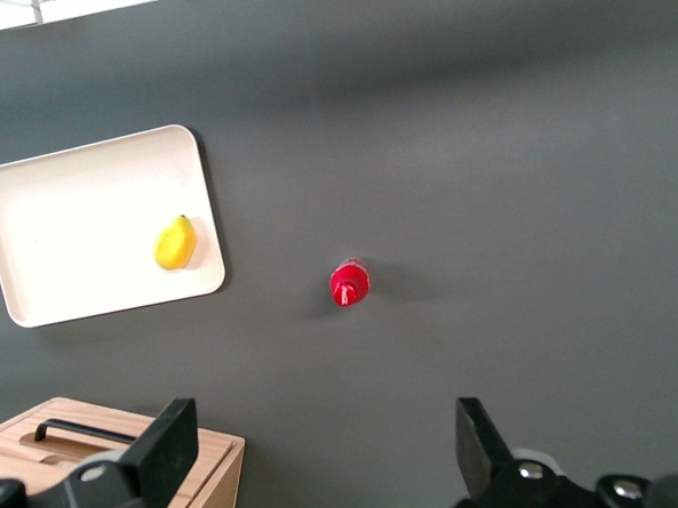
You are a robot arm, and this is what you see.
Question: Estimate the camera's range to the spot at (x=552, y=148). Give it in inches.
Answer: 25.6 inches

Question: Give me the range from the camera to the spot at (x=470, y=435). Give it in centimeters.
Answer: 11.3 centimeters

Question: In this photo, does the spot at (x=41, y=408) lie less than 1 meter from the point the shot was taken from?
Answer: Yes

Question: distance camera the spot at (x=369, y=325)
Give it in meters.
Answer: 0.694 meters

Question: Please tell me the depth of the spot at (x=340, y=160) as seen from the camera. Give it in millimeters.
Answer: 679 millimeters

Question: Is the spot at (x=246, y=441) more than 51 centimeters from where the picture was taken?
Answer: Yes

